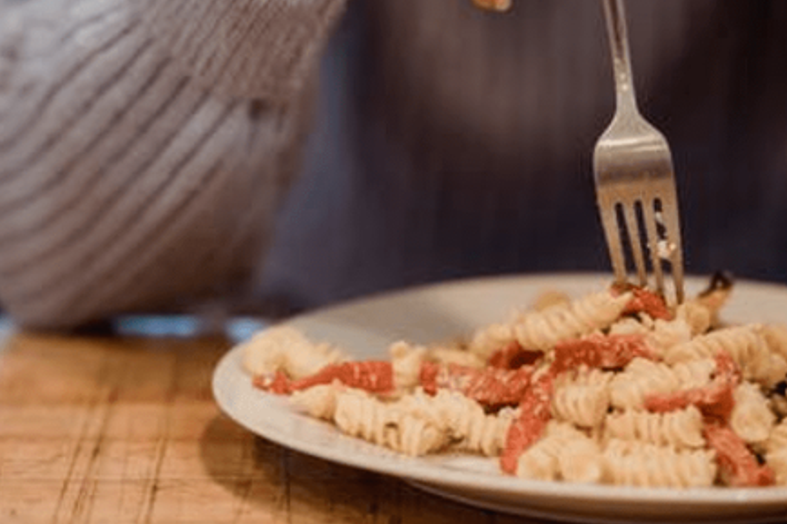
The distance from the camera to the spiral pasta piece at (657, 465) is 768 mm.
Taking depth into account, the fork at (630, 142) and the spiral pasta piece at (657, 465) are 131 mm apart.
The camera depth at the fork is 862 mm.
For pixel (541, 345) versus pixel (68, 73), the deeper object is pixel (68, 73).
Pixel (55, 432) sits 881 mm from the camera.
Along the camera's viewing axis, pixel (182, 116) is 990 mm out.
